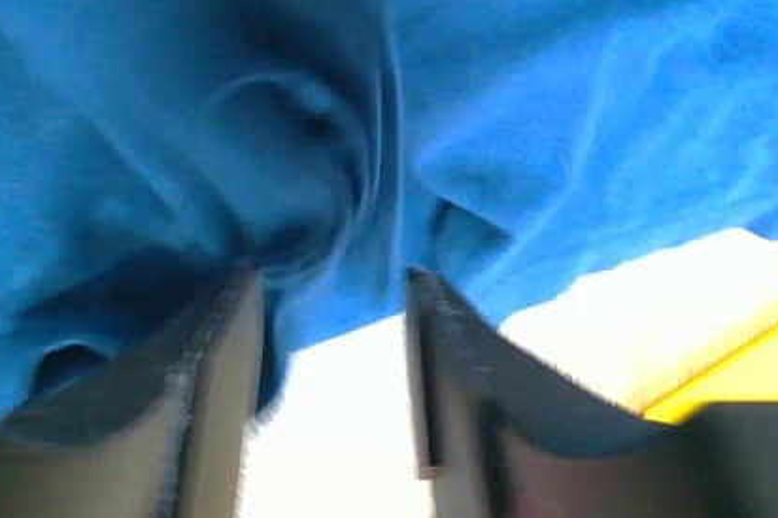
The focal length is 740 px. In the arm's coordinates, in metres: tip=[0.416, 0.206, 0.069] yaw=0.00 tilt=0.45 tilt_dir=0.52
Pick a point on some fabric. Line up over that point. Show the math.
Fabric: at (112, 19)
Spot straight below the gripper: (308, 236)
Offset right in the image: about -0.030 m
Offset up in the image: about 0.050 m
Image right, in the arm's axes = (cos(yaw), sin(yaw)) = (cos(0.00), sin(0.00)) = (1.000, 0.000)
Image up, in the arm's axes = (-sin(yaw), cos(yaw)) = (0.000, 1.000)
Move = offset right * image right + offset up * image up = -0.030 * (1.000, 0.000) + 0.050 * (0.000, 1.000) = (-0.030, 0.050) m
Goal = tip + move = (0.416, 0.206) + (-0.030, 0.050) = (0.386, 0.256) m
Length of the move = sqrt((-0.030)^2 + 0.050^2) = 0.058 m
Already lined up (within 0.02 m)? 0.058 >= 0.02, so no
